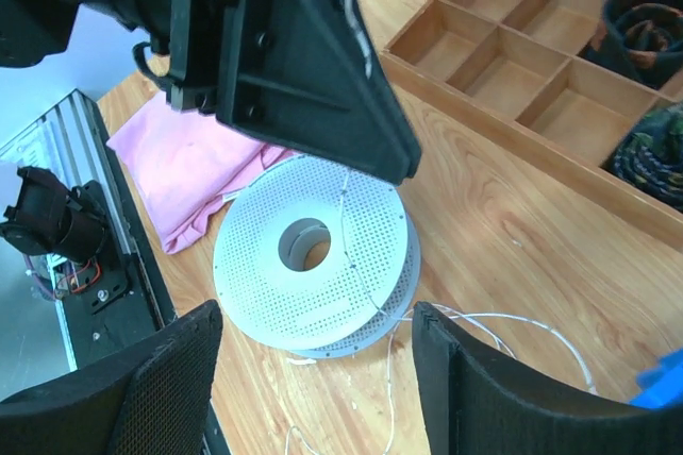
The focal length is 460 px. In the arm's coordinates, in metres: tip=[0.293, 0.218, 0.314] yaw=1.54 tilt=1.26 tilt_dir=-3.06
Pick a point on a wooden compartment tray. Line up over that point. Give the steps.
Wooden compartment tray: at (480, 55)
Going straight down, the gripper lands at: (435, 389)
Offset right in the picture ≈ 0.077 m
Offset up in the picture ≈ 0.333 m
Picture right, in the arm's axes = (cos(yaw), sin(yaw)) = (cos(1.54), sin(1.54)) = (0.031, 1.000)
Picture up, in the arm's axes = (-sin(yaw), cos(yaw)) = (-1.000, 0.031)
Move = offset right * picture right + offset up * picture up = 0.077 * (0.031, 1.000) + 0.333 * (-1.000, 0.031) = (-0.331, 0.087) m
Target = tip + move = (0.293, 0.218) + (-0.331, 0.087) = (-0.038, 0.305) m
Length of the move = sqrt((-0.331)^2 + 0.087^2) = 0.342 m
Lined up to begin with (within 0.02 m)? 0.342 >= 0.02, so no
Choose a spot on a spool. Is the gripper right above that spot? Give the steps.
Spool: at (298, 307)
Going straight down, the gripper lands at: (435, 389)
Offset right in the picture ≈ -0.110 m
Offset up in the picture ≈ 0.070 m
Picture right, in the arm's axes = (cos(yaw), sin(yaw)) = (cos(1.54), sin(1.54)) = (0.031, 1.000)
Picture up, in the arm's axes = (-sin(yaw), cos(yaw)) = (-1.000, 0.031)
Move = offset right * picture right + offset up * picture up = -0.110 * (0.031, 1.000) + 0.070 * (-1.000, 0.031) = (-0.073, -0.108) m
Target = tip + move = (0.293, 0.218) + (-0.073, -0.108) = (0.220, 0.110) m
Length of the move = sqrt((-0.073)^2 + (-0.108)^2) = 0.130 m
Lined up (within 0.02 m)? 0.130 >= 0.02, so no
